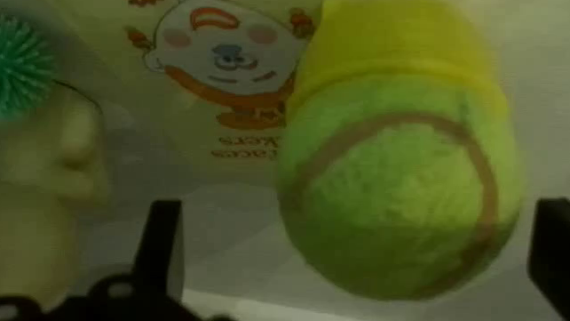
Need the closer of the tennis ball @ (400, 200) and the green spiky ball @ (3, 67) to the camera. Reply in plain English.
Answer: Looks like the tennis ball.
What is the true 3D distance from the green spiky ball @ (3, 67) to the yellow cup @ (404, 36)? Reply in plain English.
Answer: Roughly 0.143 m in a straight line.
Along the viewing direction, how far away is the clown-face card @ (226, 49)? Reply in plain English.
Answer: That's 0.221 m.
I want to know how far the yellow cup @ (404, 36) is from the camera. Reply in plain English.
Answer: Close to 0.168 m.
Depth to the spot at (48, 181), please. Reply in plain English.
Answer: Close to 0.254 m.
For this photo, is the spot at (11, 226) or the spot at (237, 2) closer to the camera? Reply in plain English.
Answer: Pretty sure it's the spot at (237, 2).
